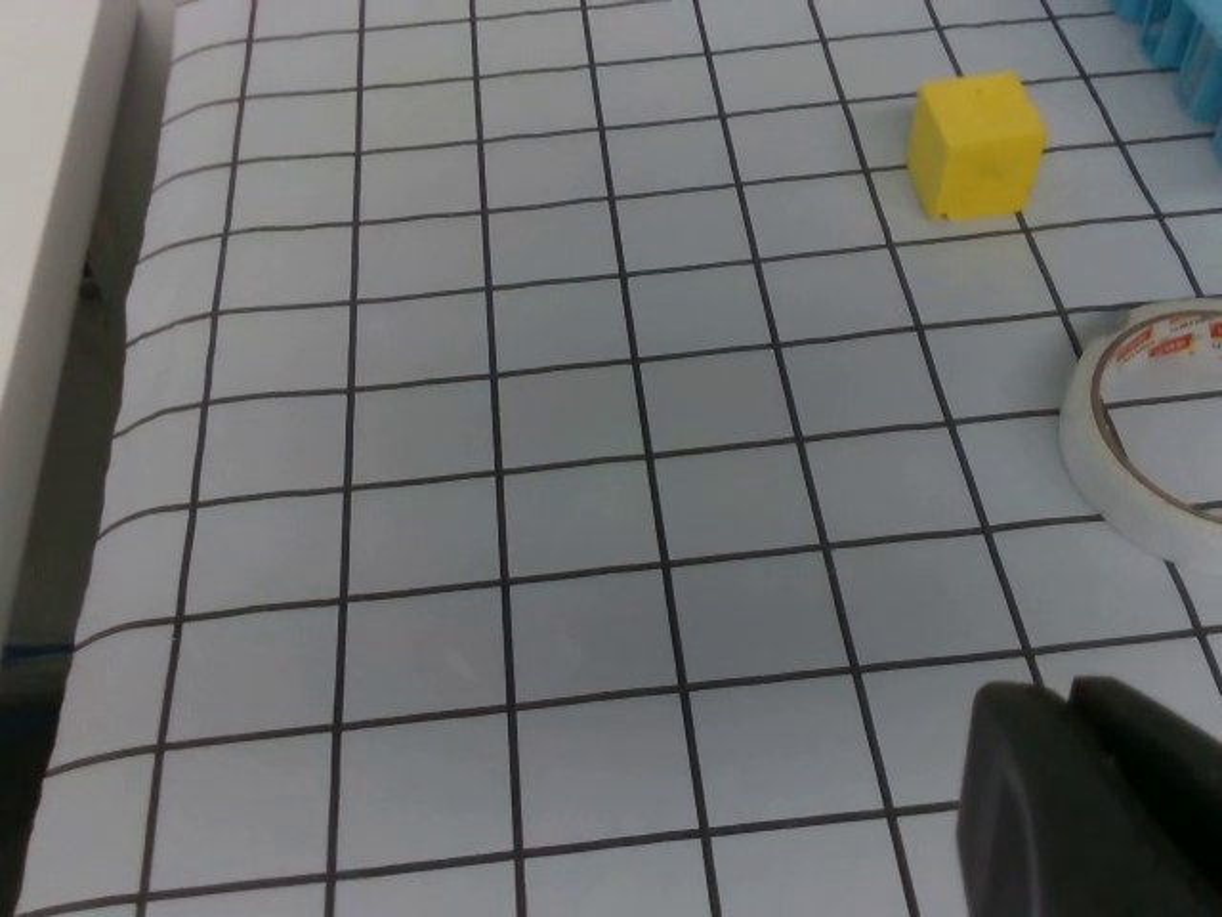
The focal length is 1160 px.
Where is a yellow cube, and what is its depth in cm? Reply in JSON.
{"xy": [978, 138], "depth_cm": 43.2}
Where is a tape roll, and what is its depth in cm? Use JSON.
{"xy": [1156, 520], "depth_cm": 36.2}
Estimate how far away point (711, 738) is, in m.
0.342
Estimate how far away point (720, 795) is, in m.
0.332
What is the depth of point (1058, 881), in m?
0.078
